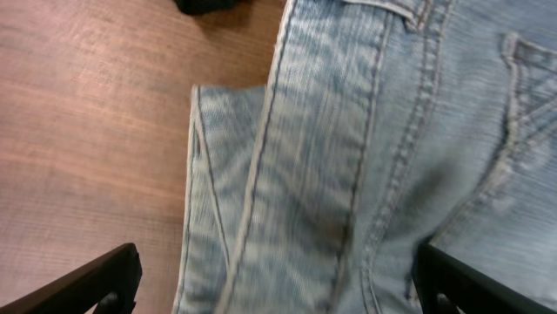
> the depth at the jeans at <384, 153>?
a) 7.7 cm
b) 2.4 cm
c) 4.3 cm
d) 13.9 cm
d
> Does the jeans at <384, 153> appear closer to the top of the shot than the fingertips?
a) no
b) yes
b
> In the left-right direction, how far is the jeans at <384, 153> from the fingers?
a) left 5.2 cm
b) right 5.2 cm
b
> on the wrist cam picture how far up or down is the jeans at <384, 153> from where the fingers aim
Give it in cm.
Up 1.3 cm.
